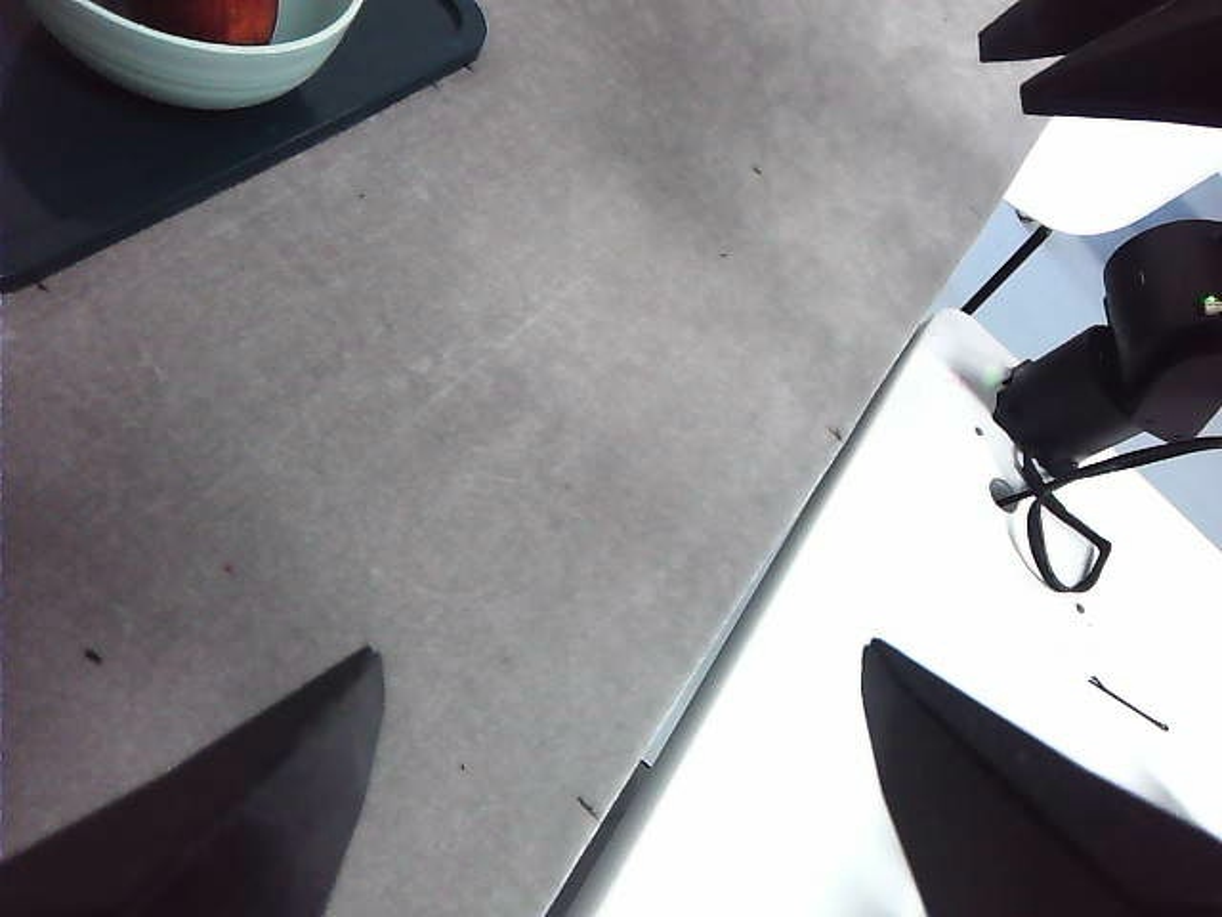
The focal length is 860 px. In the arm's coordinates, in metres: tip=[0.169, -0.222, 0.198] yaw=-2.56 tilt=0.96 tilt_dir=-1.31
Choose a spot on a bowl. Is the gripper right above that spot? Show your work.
Bowl: pixel (159, 65)
Where the gripper would land: (388, 832)
Gap right in the picture ≈ -0.113 m
Gap up in the picture ≈ 0.213 m
Picture right, in the arm's axes = (cos(yaw), sin(yaw)) = (cos(-2.56), sin(-2.56)) = (-0.836, -0.549)
Picture up, in the arm's axes = (-sin(yaw), cos(yaw)) = (0.549, -0.836)
Move = gap right × picture right + gap up × picture up = -0.113 × (-0.836, -0.549) + 0.213 × (0.549, -0.836) = (0.211, -0.116) m
Goal = tip + move = (0.169, -0.222) + (0.211, -0.116) = (0.380, -0.338) m
Length of the move = √(0.211² + (-0.116)²) = 0.241 m
Lined up (within 0.02 m)? 0.241 ≥ 0.02, so no
